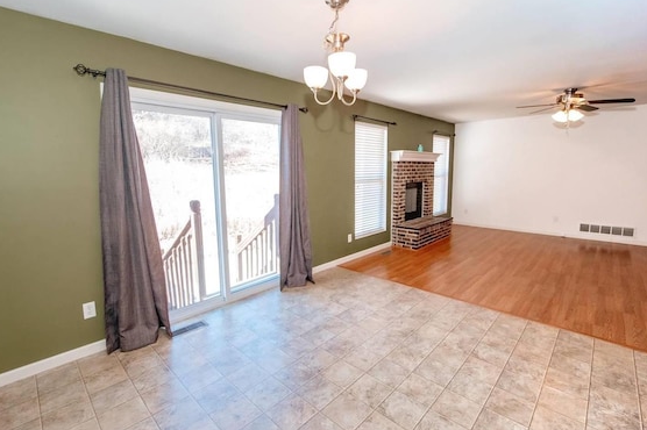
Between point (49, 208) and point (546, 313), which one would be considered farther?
point (546, 313)

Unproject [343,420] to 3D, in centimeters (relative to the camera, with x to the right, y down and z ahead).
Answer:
(11, 117, 180)

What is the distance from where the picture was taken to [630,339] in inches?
103

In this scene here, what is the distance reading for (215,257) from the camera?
127 inches

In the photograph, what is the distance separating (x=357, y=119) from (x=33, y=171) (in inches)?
147

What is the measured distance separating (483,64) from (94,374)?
427cm

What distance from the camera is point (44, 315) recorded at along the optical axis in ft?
7.23

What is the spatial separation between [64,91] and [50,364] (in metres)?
1.98

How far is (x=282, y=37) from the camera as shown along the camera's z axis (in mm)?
2400

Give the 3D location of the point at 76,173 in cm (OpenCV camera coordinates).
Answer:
(-183, -31, 223)

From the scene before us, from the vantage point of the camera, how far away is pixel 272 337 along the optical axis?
2.67 m

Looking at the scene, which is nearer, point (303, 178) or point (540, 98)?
point (303, 178)

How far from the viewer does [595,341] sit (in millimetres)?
2596

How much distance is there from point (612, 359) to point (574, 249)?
12.3ft

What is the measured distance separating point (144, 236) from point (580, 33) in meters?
3.76

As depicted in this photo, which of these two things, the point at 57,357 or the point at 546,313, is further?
the point at 546,313

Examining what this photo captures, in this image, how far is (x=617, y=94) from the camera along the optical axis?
4.41 meters

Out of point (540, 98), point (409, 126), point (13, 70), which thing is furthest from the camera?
point (409, 126)

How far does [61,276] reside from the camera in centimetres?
224

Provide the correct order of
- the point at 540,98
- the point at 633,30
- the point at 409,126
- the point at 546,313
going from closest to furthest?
1. the point at 633,30
2. the point at 546,313
3. the point at 540,98
4. the point at 409,126

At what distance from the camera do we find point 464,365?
229 cm

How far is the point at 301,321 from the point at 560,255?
4.55 meters

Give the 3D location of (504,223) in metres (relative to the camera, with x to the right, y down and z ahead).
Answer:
(4.03, 0.18, 6.95)
